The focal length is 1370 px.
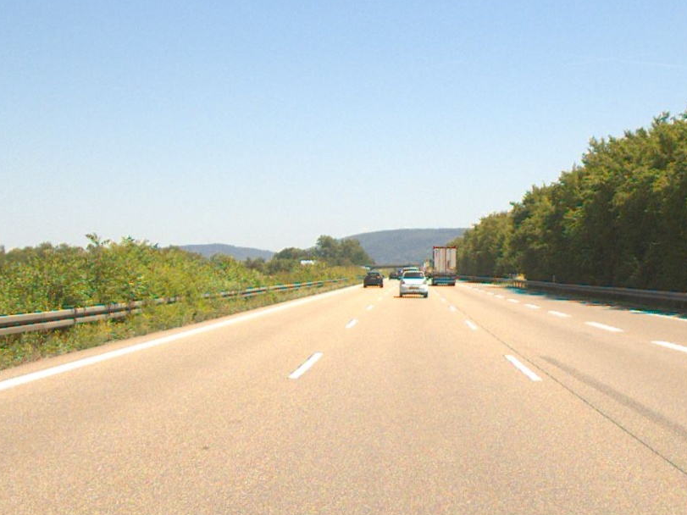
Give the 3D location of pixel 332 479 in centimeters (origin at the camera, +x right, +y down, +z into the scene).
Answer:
(-8, 154, 1000)

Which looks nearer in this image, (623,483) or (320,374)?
(623,483)

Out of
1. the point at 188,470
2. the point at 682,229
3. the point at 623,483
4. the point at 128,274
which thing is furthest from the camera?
the point at 682,229

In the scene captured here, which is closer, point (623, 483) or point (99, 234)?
point (623, 483)

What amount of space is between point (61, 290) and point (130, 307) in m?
5.72

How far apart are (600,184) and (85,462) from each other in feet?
230

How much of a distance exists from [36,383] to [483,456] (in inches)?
350

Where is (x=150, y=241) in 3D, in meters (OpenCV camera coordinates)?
(-5.80, -0.45, 41.74)

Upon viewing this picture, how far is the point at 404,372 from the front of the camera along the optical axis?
20291 millimetres

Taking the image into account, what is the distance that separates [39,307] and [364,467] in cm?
1610

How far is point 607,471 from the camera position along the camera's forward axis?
1038 cm

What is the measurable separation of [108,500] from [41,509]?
0.48 meters

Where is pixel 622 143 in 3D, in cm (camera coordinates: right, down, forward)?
(1617, -631, 7849)

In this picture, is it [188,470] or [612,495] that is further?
[188,470]

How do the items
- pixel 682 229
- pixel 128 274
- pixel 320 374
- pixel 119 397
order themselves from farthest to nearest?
pixel 682 229 > pixel 128 274 > pixel 320 374 > pixel 119 397

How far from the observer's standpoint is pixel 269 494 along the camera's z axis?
9.34m

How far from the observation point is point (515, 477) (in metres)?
10.0

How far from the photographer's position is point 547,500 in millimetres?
9089

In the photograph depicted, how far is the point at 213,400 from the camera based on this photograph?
52.4 ft

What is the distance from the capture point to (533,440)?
1240 centimetres

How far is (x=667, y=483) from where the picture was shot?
31.8 feet

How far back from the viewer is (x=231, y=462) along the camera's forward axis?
1083 centimetres

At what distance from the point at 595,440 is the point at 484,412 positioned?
2579 mm
